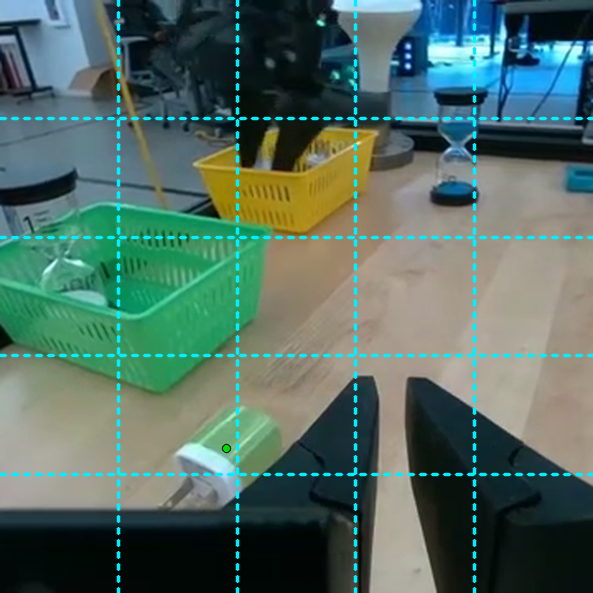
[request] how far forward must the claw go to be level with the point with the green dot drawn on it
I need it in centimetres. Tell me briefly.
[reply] Roughly 7.3 centimetres.
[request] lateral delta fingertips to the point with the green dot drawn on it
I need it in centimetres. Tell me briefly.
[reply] Best guess: 5.2 centimetres to the left.
